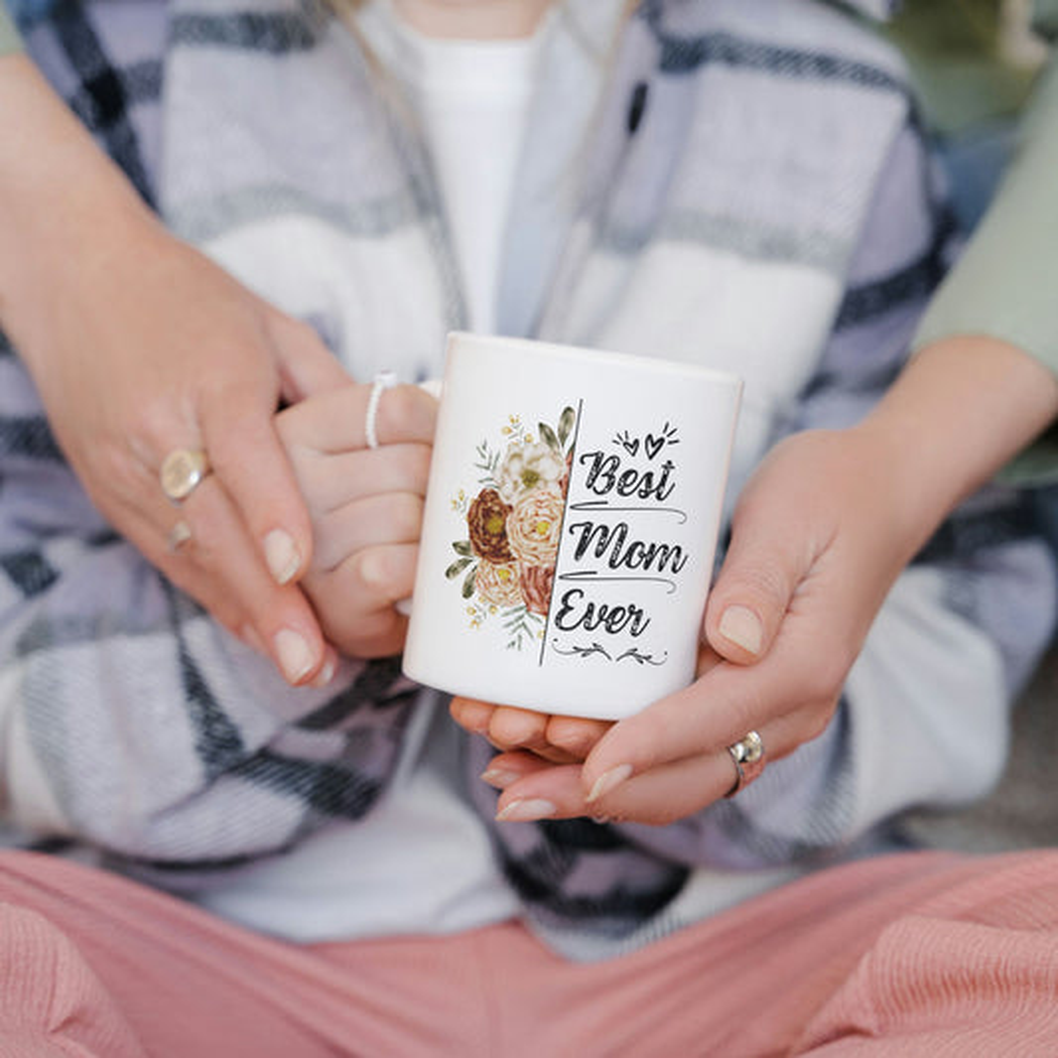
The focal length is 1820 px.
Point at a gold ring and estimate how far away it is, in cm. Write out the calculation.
Pixel: (747, 761)
Opposite edges: (731, 796), (755, 731)
Apparent size = sqrt((755 - 731)^2 + (796 - 731)^2) = 69 px
Actual size ≈ 1.9 cm
Distance = focal length * actual size / apparent size = 1820 * 1.9 / 69 = 50.1 cm
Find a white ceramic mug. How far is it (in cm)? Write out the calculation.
Pixel: (570, 525)
Opposite edges: (527, 707), (606, 354)
Apparent size = sqrt((606 - 527)^2 + (707 - 354)^2) = 362 px
Actual size ≈ 9.2 cm
Distance = focal length * actual size / apparent size = 1820 * 9.2 / 362 = 46.3 cm
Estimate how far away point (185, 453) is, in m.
0.52
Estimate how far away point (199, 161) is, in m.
0.63
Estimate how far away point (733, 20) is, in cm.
66.9
